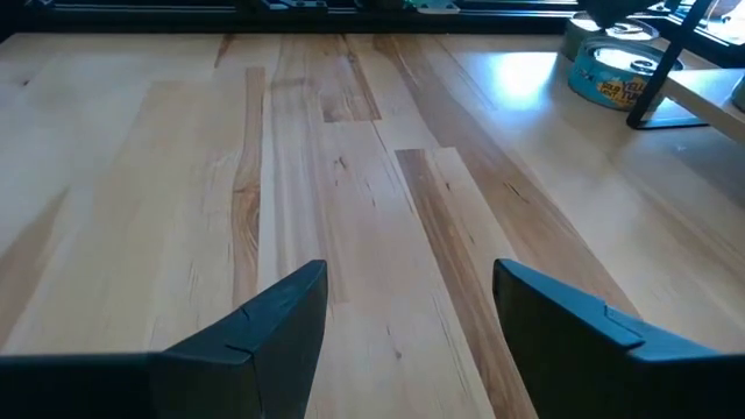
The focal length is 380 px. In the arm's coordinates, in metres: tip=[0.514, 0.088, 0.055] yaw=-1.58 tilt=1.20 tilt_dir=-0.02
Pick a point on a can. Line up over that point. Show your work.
Can: pixel (614, 68)
Going straight down, the gripper lands at: (398, 370)
Error right in the picture ≈ 0.188 m
Error up in the picture ≈ 0.251 m
Picture right, in the arm's axes = (cos(yaw), sin(yaw)) = (cos(-1.58), sin(-1.58)) = (-0.009, -1.000)
Picture up, in the arm's axes = (-sin(yaw), cos(yaw)) = (1.000, -0.009)
Move = error right · picture right + error up · picture up = 0.188 · (-0.009, -1.000) + 0.251 · (1.000, -0.009) = (0.249, -0.190) m
New position = tip + move = (0.514, 0.088) + (0.249, -0.190) = (0.763, -0.102) m
Length of the move = √(0.249² + (-0.190)²) = 0.313 m
Lined up before moving (within 0.02 m)? 0.313 ≥ 0.02, so no
